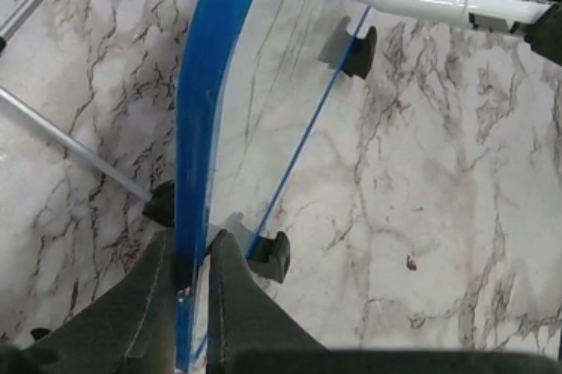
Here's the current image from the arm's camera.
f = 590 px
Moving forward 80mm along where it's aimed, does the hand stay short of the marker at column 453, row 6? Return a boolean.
False
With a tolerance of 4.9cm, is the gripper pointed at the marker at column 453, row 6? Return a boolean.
False
